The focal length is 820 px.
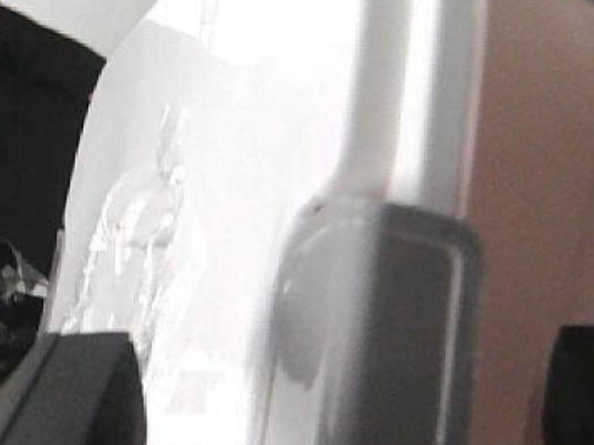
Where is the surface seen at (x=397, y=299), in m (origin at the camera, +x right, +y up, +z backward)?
(0.012, -0.009, -0.100)

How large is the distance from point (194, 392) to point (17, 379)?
0.219 feet

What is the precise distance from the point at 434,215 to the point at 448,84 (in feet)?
0.069

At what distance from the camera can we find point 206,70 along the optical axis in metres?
0.200

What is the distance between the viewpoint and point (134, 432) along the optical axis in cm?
10.8

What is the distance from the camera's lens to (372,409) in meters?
0.101

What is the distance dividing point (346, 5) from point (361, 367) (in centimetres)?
5.8

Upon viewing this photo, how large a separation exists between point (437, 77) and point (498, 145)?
0.059 ft

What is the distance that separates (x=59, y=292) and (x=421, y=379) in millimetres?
255

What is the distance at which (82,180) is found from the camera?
0.350m

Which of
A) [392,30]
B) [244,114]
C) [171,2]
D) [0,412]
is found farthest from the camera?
[171,2]

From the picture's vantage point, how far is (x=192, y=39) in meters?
0.219

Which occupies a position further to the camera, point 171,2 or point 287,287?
point 171,2

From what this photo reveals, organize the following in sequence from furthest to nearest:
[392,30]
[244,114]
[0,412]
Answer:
[244,114] > [392,30] > [0,412]

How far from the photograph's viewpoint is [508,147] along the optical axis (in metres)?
0.125

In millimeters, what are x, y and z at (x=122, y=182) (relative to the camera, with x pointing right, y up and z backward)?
(-57, 13, -273)

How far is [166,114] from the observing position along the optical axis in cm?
23.1

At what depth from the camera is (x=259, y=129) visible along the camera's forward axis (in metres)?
0.156

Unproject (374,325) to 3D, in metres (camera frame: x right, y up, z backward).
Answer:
(0.009, -0.013, -0.101)

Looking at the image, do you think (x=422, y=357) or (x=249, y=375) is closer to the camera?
(x=422, y=357)

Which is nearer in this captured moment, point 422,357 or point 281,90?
point 422,357

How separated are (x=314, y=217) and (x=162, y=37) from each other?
157mm

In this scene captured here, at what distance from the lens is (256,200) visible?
14.9 cm
